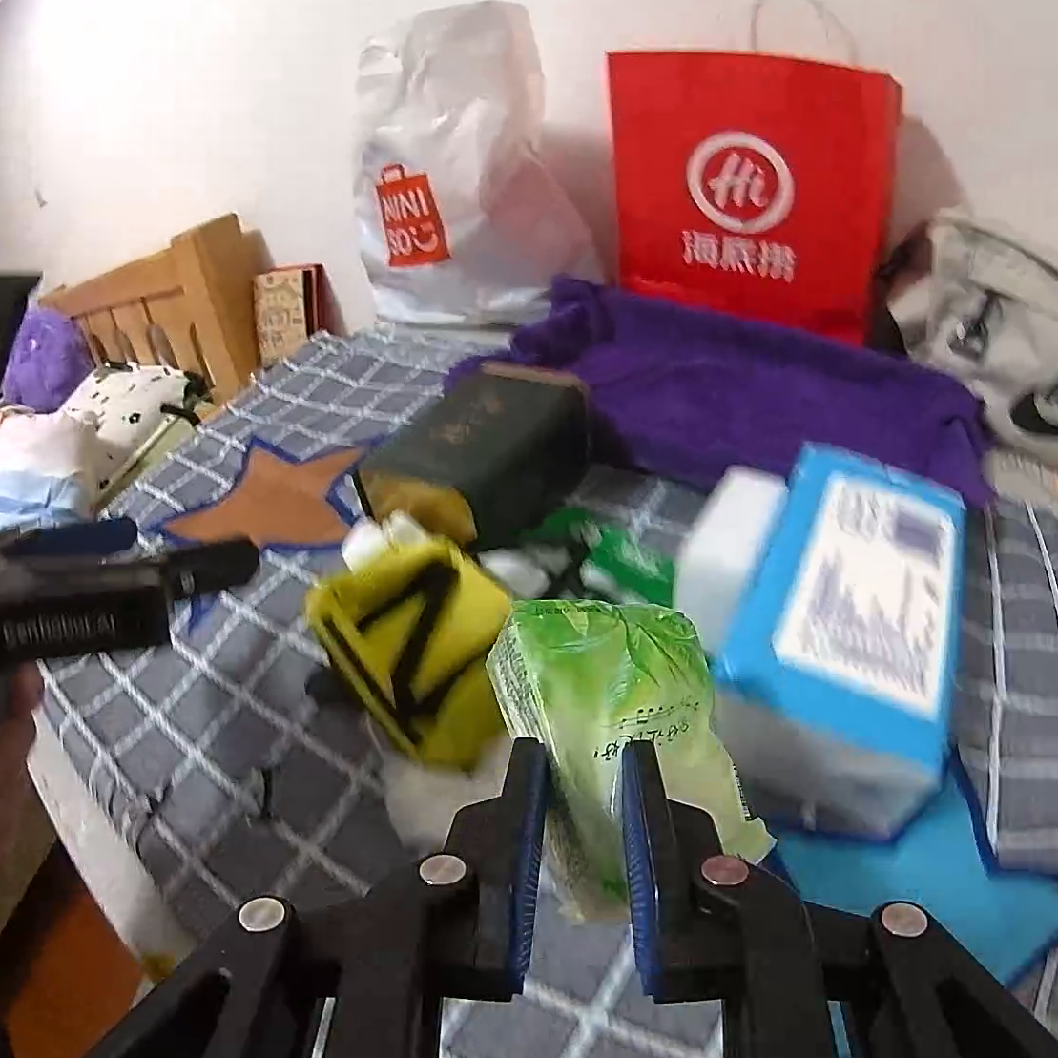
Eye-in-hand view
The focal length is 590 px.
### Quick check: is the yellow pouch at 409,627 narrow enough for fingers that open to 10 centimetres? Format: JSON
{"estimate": true}

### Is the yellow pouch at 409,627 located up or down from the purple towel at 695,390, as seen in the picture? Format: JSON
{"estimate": "down"}

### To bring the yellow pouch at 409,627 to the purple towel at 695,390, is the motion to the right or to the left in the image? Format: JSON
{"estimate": "right"}

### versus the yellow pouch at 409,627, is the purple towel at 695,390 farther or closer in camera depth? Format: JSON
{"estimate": "farther"}

